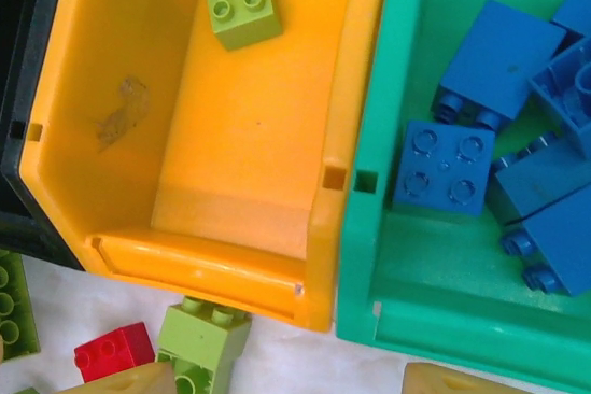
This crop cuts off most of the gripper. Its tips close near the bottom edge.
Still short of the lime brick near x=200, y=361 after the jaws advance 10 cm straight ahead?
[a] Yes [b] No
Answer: b
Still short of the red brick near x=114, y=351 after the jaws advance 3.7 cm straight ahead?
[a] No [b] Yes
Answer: b
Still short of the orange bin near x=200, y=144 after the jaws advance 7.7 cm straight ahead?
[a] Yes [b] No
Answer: a
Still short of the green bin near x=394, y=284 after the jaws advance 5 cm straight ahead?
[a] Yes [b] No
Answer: a
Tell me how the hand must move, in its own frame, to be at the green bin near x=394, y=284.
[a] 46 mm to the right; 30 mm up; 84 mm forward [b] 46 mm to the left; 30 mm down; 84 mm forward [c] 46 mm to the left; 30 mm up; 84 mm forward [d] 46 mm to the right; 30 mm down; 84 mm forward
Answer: d
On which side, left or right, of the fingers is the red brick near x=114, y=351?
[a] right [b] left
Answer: b
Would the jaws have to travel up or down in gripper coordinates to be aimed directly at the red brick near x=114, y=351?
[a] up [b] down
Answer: b
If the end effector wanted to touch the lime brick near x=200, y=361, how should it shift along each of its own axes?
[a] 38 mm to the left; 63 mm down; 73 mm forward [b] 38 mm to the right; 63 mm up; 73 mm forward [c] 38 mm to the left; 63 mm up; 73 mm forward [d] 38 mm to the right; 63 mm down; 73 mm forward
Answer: a
